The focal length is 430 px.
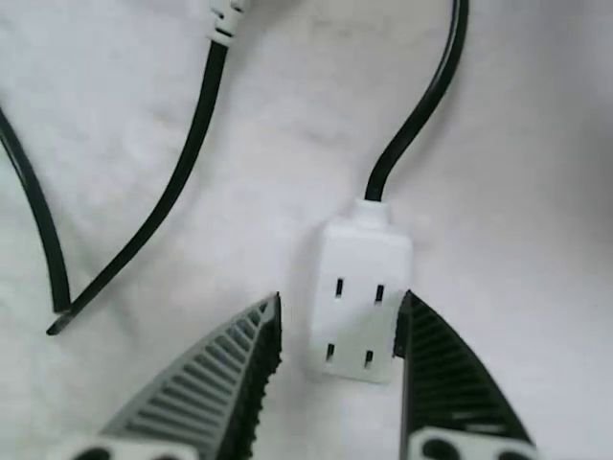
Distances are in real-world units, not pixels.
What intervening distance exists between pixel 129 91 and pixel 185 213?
4.3 cm

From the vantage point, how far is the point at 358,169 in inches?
5.33

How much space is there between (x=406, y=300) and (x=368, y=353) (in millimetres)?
23

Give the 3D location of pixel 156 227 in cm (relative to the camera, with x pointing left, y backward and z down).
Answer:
(5.1, -14.8, -0.1)

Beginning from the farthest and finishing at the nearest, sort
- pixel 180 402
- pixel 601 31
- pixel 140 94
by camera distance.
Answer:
pixel 140 94
pixel 601 31
pixel 180 402

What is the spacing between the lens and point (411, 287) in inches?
5.59

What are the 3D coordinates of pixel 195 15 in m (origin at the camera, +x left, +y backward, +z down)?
(0.034, -0.131, -0.065)

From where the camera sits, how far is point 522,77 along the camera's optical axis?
4.81 inches

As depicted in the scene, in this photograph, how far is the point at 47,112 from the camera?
0.479 ft

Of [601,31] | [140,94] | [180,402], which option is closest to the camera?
[180,402]

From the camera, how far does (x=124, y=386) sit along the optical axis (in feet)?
0.556

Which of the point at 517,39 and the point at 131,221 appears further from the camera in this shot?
the point at 131,221

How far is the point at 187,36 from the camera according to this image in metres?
0.133

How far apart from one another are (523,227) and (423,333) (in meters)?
0.052

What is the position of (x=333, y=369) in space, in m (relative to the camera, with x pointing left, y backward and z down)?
(-0.008, -0.137, 0.044)

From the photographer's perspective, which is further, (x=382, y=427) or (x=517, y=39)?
(x=382, y=427)

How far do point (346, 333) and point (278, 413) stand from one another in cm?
5.2

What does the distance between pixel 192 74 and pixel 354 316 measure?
0.297ft

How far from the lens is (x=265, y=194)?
0.142 m

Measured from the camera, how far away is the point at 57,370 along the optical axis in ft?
0.566

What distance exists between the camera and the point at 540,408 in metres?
0.145

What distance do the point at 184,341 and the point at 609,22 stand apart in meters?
0.166

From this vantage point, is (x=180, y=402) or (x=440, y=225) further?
(x=440, y=225)
